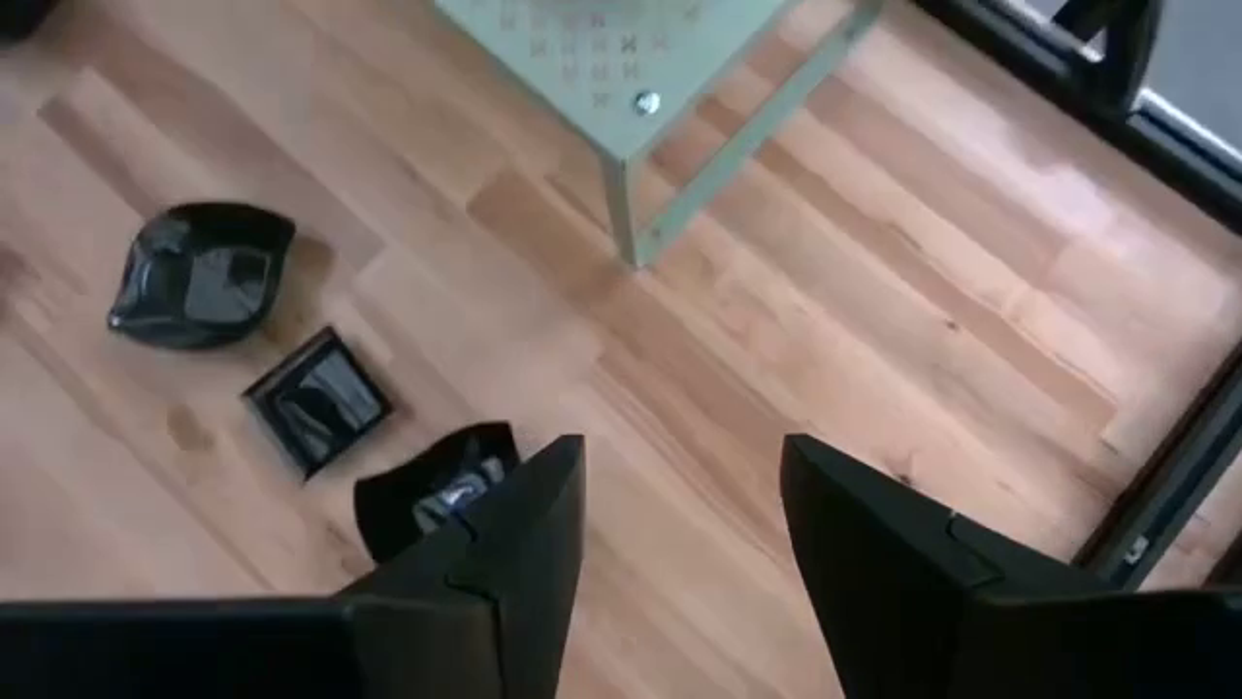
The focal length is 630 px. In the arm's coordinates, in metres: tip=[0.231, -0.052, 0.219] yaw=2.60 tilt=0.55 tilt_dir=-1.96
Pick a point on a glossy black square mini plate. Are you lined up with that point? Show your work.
Glossy black square mini plate: at (317, 399)
Spot straight below the gripper: (695, 462)
Gap right in the image ≈ -0.203 m
Gap up in the image ≈ 0.033 m
Image right, in the arm's axes = (cos(yaw), sin(yaw)) = (cos(2.60), sin(2.60)) = (-0.857, 0.516)
Image up, in the arm's axes = (-sin(yaw), cos(yaw)) = (-0.516, -0.857)
Move = gap right × image right + gap up × image up = -0.203 × (-0.857, 0.516) + 0.033 × (-0.516, -0.857) = (0.157, -0.133) m
Goal = tip + move = (0.231, -0.052) + (0.157, -0.133) = (0.388, -0.185) m
Distance to move = √(0.157² + (-0.133)²) = 0.206 m
Lined up (within 0.02 m)? 0.206 ≥ 0.02, so no
